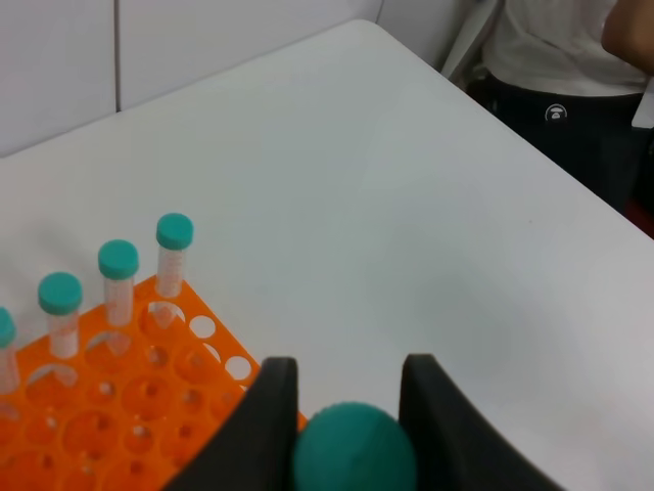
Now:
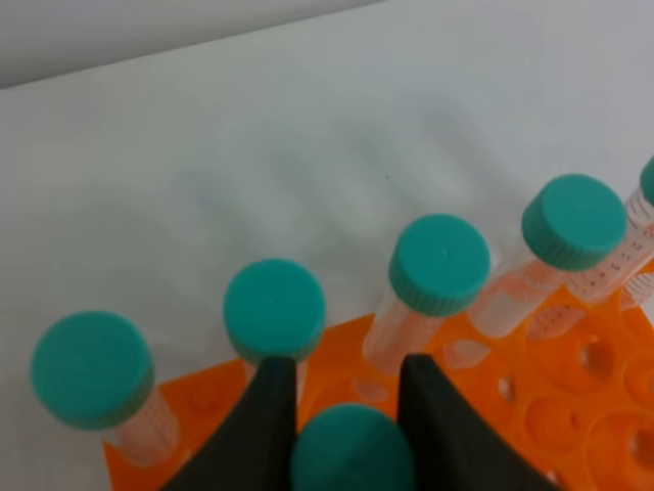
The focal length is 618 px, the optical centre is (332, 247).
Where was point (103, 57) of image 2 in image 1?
out of view
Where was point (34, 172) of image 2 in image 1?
out of view
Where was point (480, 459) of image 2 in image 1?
on the gripper
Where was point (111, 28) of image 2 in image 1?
out of view
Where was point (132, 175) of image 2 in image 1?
out of view
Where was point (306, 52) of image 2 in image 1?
out of view
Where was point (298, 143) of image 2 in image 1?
out of view
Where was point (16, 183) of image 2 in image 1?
out of view
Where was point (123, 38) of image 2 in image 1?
out of view
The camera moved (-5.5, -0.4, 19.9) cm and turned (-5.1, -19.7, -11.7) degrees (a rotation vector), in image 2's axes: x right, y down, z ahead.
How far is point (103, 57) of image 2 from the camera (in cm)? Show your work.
Same point in image 1: out of view, so can't triangulate
Depth by eye ≈ 35.9 cm
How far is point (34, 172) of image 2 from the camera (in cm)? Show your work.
Same point in image 1: out of view, so can't triangulate
Depth by eye ≈ 31.1 cm
